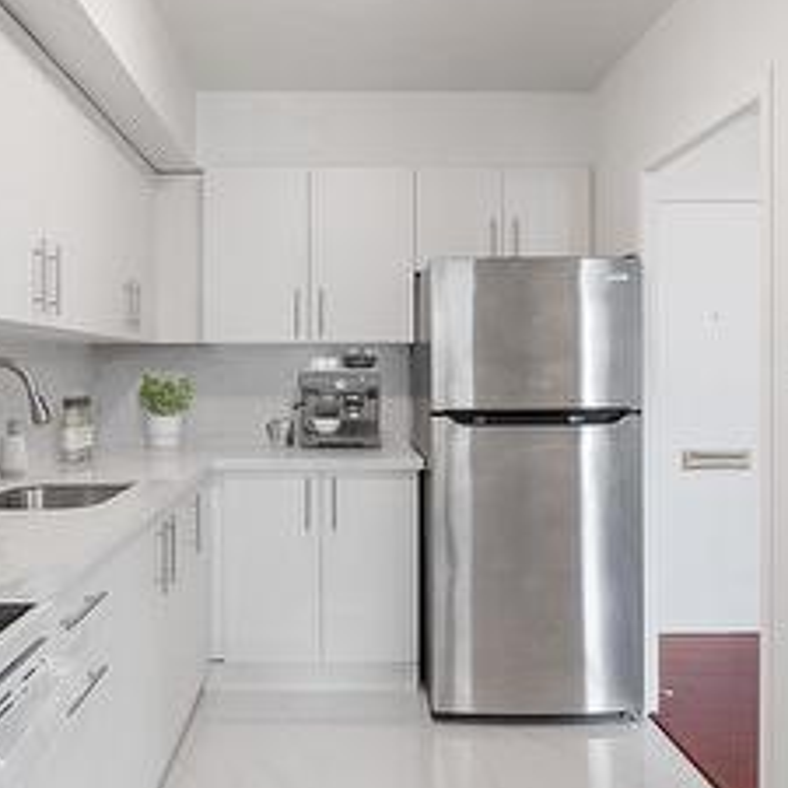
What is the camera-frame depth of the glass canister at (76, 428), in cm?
356.1
